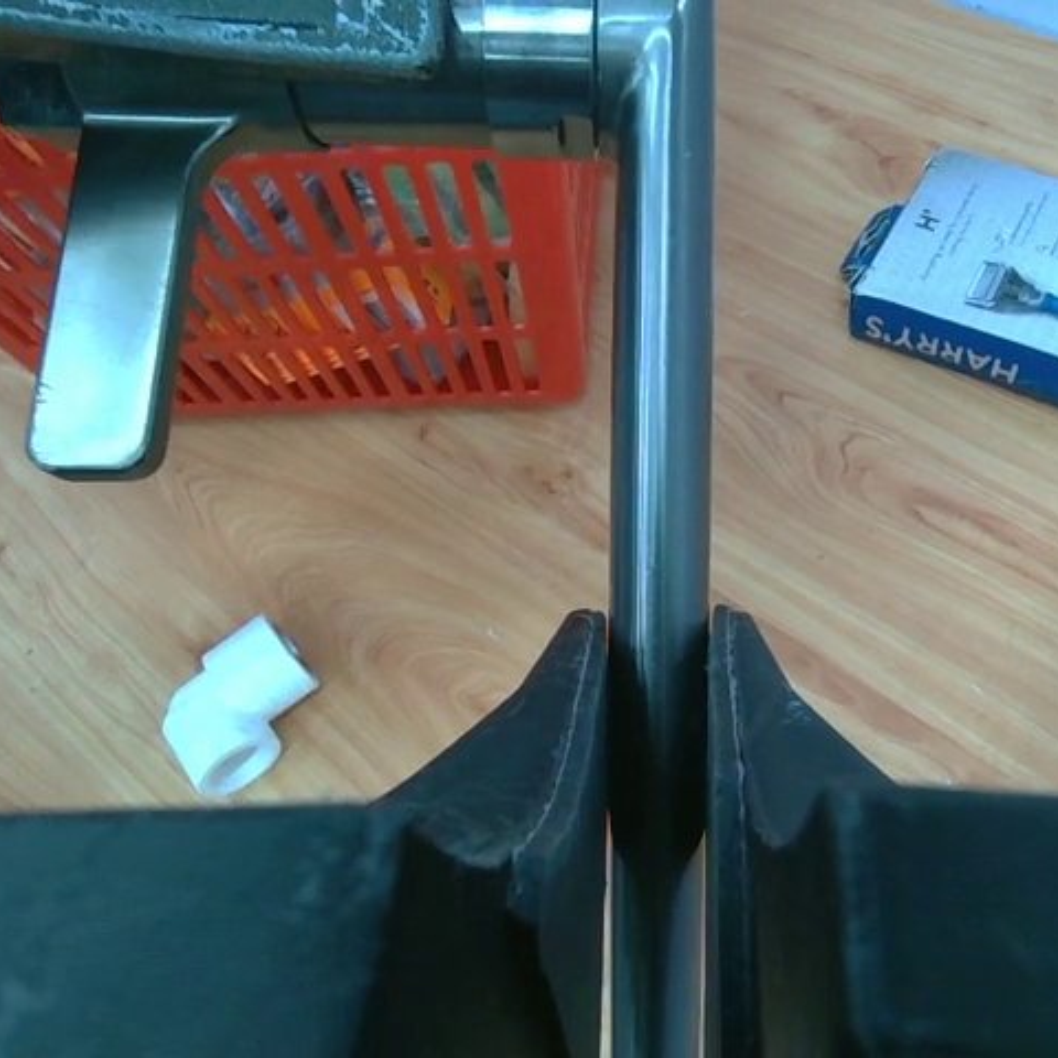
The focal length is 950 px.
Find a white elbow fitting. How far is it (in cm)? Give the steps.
Position in the image: (254, 682)
Edge pixels: (182, 765), (297, 650)
Size in the image = sqrt((297 - 182)**2 + (765 - 650)**2) = 163 px
Real size ~ 5.8 cm
Depth = focal length * real size / size in the image = 950 * 5.8 / 163 = 33.8 cm
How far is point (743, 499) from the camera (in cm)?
42.8
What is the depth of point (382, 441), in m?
0.461
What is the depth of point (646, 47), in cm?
12.1
